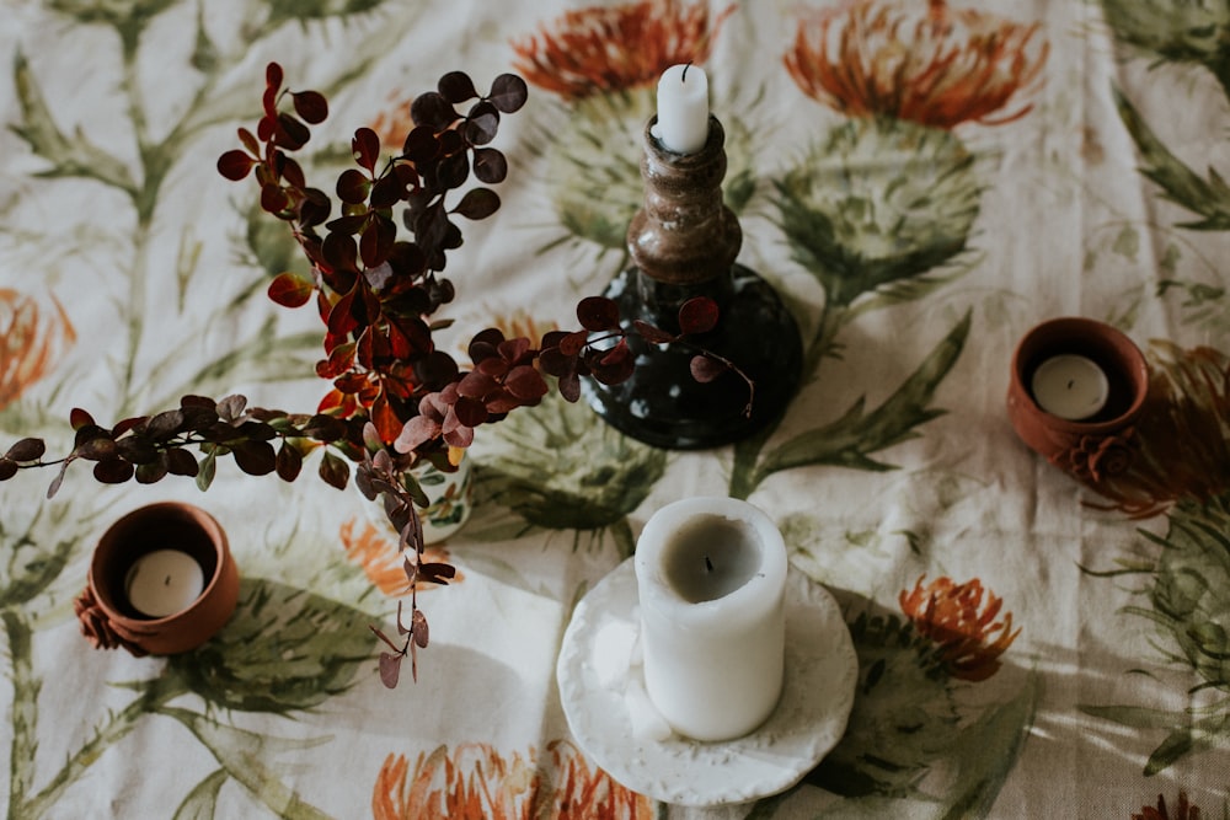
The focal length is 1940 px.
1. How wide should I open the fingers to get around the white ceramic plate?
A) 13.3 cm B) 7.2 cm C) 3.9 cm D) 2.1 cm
A) 13.3 cm
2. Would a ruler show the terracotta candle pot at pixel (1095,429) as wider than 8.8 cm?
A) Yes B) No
B) No
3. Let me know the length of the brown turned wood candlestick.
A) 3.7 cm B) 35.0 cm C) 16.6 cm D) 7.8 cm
C) 16.6 cm
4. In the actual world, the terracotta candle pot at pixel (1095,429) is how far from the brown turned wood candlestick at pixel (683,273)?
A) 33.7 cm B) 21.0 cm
B) 21.0 cm
